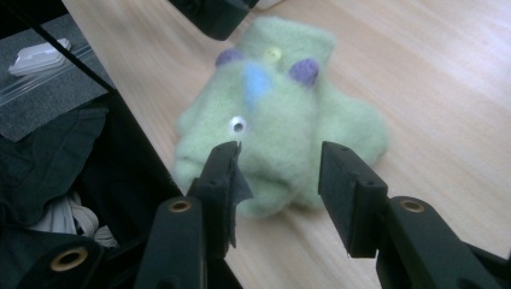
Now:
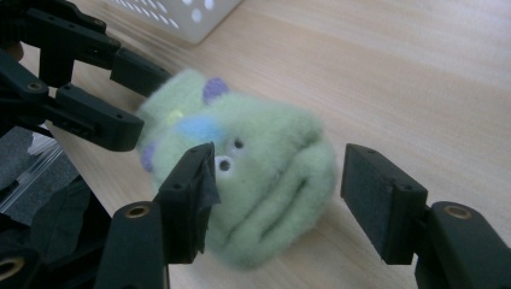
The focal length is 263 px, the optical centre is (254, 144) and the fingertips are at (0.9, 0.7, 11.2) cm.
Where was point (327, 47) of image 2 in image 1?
[388, 49]
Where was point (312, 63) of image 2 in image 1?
[373, 59]
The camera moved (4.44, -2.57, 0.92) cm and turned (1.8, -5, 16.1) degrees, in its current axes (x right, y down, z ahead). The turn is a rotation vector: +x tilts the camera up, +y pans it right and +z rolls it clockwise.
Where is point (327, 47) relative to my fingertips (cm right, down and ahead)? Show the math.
Same point in image 1: (388, 49)
Lens distortion: small
Without the rotation = (388, 49) rotated by (-1.8, 5, -16.1) degrees = (384, 17)
Shift in x = 384 − 327 = 57 px
Pixels from centre = 384 − 254 = 130 px
Depth = (focal length × move right − pixels from centre × move ahead) ÷ shift = (263 × 4.44 − 130 × 0.92) ÷ 57 = (1167.72 − 119.6) ÷ 57 = 1048.12 ÷ 57 = 18.4 cm
Right of the camera = (x − centre x) × depth ÷ focal length = (327 − 254) × 18.4 ÷ 263 = 5.1 cm
Down from the camera = (y − centre y) × depth ÷ focal length = (47 − 144) × 18.4 ÷ 263 = -6.8 cm
From the fingertips = (right, down, depth) − fingertips = (5.1, -6.8, 18.4) − (0.9, 0.7, 11.2) = (4.2, -7.5, 7.2) cm
Would closing now pinch that exact spot? no
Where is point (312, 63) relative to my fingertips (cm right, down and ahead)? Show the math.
Same point in image 1: (373, 59)
Lens distortion: small
Without the rotation = (373, 59) rotated by (-1.8, 5, -16.1) degrees = (371, 31)
Shift in x = 371 − 312 = 59 px
Pixels from centre = 371 − 254 = 117 px
Depth = (focal length × move right − pixels from centre × move ahead) ÷ shift = (263 × 4.44 − 117 × 0.92) ÷ 59 = (1167.72 − 107.64) ÷ 59 = 1060.08 ÷ 59 = 18.0 cm
Right of the camera = (x − centre x) × depth ÷ focal length = (312 − 254) × 18.0 ÷ 263 = 4.0 cm
Down from the camera = (y − centre y) × depth ÷ focal length = (63 − 144) × 18.0 ÷ 263 = -5.5 cm
From the fingertips = (right, down, depth) − fingertips = (4.0, -5.5, 18.0) − (0.9, 0.7, 11.2) = (3.1, -6.2, 6.8) cm
Would closing now pinch that exact spot? no
